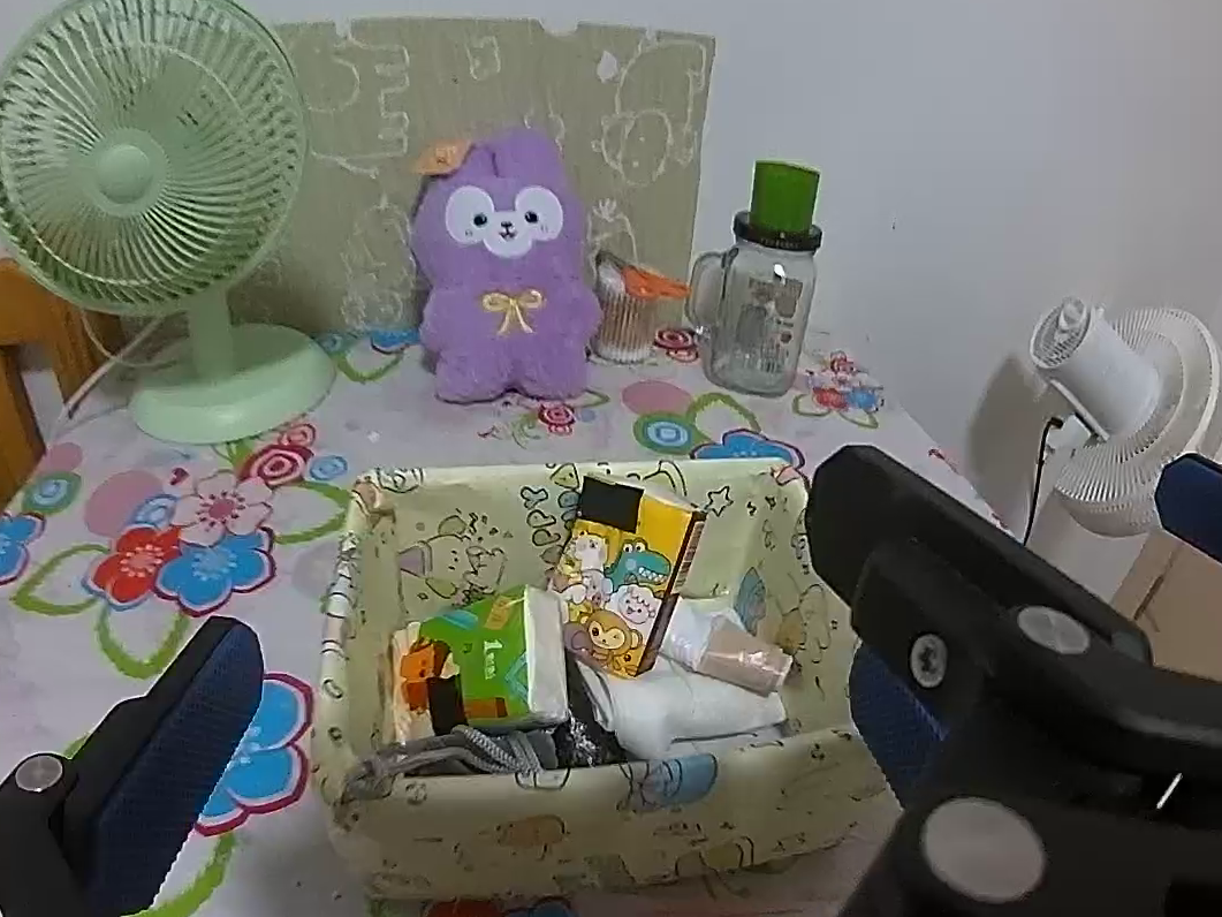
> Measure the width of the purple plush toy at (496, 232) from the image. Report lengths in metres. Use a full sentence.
The true width of the purple plush toy at (496, 232) is 0.120 metres.
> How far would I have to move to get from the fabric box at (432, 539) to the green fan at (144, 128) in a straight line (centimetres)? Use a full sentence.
The direct distance between the fabric box at (432, 539) and the green fan at (144, 128) works out to 27.6 centimetres.
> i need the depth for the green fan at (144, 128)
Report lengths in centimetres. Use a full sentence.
The green fan at (144, 128) appears at a camera distance of 32.3 centimetres.
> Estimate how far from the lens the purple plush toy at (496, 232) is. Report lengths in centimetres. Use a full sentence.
From the lens, the purple plush toy at (496, 232) is about 51.9 centimetres away.
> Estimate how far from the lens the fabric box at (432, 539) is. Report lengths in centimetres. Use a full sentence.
The camera sees the fabric box at (432, 539) at a depth of 30.9 centimetres.
